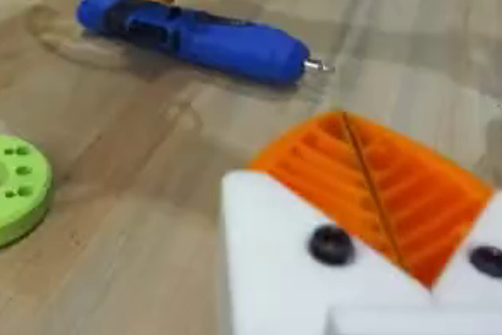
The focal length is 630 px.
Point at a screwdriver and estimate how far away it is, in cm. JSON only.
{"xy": [241, 48], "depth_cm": 49.6}
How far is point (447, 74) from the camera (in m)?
0.546
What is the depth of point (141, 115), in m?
0.470
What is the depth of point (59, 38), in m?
0.559
